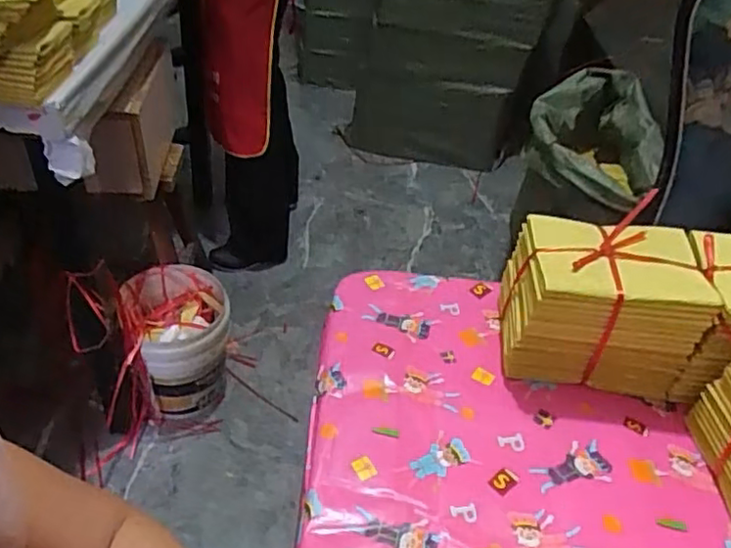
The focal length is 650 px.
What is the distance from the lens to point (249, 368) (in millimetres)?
1608

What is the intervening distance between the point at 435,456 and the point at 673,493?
0.21 m

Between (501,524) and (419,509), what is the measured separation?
0.07 meters

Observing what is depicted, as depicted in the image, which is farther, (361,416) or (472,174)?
(472,174)

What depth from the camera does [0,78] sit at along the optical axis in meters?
0.83

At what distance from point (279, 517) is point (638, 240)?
961mm

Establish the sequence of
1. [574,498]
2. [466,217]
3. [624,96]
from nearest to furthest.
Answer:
[574,498], [624,96], [466,217]

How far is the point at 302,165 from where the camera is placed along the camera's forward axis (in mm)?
2432

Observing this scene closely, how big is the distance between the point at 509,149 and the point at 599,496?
1.73 m

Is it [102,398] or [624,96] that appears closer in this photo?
[102,398]

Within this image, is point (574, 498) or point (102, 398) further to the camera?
point (102, 398)

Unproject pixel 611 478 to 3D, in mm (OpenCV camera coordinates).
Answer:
(223, 186, 607)

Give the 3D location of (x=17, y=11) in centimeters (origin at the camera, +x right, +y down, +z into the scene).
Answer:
(-44.8, -33.8, 80.3)

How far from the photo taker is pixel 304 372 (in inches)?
63.15

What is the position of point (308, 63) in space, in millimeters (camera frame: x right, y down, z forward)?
(-241, -891, 2724)

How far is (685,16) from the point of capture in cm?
111.7

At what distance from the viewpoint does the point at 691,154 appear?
122.9cm

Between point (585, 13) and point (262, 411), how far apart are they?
1869mm

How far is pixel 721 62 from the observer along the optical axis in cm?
109.7

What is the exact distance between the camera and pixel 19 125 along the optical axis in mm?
885

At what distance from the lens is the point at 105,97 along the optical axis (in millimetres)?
1135

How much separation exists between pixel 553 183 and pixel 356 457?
1.06 m

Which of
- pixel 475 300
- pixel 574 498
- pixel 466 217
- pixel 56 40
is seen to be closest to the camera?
pixel 574 498
